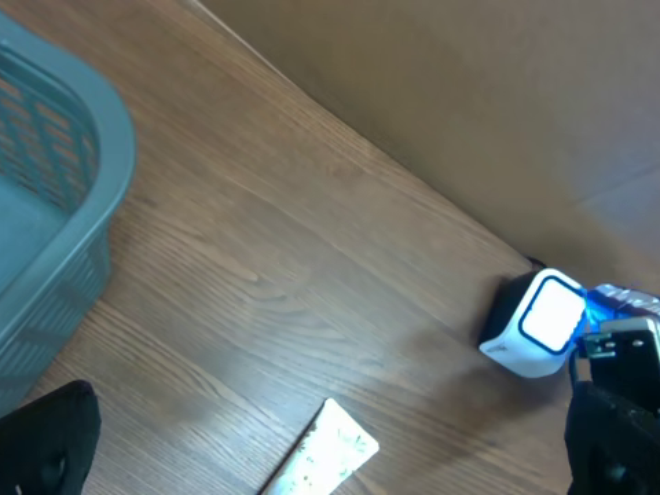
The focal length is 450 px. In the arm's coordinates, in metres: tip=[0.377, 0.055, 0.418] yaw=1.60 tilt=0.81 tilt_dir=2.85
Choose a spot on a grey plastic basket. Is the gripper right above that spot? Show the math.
Grey plastic basket: at (0, 107)
Going straight down, the gripper lands at: (199, 391)
Error right in the image ≈ -0.166 m
Error up in the image ≈ 0.191 m
Image right, in the arm's axes = (cos(yaw), sin(yaw)) = (cos(1.60), sin(1.60)) = (-0.029, 1.000)
Image up, in the arm's axes = (-sin(yaw), cos(yaw)) = (-1.000, -0.029)
Move = error right * image right + error up * image up = -0.166 * (-0.029, 1.000) + 0.191 * (-1.000, -0.029) = (-0.186, -0.172) m
Goal = tip + move = (0.377, 0.055) + (-0.186, -0.172) = (0.191, -0.117) m
Distance to move = sqrt((-0.186)^2 + (-0.172)^2) = 0.253 m
Lined up (within 0.02 m)? 0.253 >= 0.02, so no
